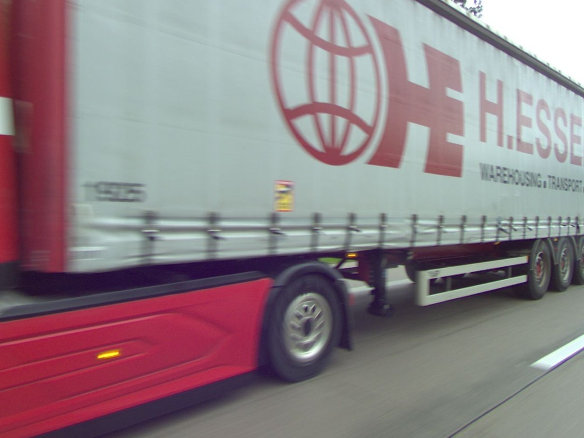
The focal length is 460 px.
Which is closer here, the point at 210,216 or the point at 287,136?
the point at 210,216

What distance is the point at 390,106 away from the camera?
4845 mm

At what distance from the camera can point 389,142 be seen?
4817 millimetres

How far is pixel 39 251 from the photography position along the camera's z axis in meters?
2.46

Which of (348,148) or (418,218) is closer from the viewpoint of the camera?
(348,148)

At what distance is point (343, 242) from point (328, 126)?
1.04 metres

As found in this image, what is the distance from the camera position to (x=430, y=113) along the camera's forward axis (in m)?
5.40

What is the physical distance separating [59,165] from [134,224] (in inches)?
22.9

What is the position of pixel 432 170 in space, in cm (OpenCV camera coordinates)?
(161, -55, 541)

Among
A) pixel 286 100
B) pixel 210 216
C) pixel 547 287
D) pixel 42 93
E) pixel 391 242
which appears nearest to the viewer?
pixel 42 93

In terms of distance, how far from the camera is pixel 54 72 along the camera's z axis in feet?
8.13

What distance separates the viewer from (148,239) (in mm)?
2929

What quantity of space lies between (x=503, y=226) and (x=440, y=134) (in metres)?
2.07

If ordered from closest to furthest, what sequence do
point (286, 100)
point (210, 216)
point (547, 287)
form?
point (210, 216), point (286, 100), point (547, 287)

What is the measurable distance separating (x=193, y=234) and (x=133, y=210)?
0.48m

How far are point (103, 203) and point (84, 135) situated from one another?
0.48m

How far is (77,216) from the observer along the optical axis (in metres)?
2.59

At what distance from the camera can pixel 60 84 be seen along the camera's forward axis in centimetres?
251

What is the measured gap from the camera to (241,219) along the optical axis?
344 centimetres

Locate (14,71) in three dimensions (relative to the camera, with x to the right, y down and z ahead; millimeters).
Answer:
(-1505, -767, 2339)

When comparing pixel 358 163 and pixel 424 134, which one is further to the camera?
pixel 424 134

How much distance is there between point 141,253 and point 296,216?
1.39 m

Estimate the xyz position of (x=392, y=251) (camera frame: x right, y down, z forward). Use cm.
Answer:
(115, 36, 543)
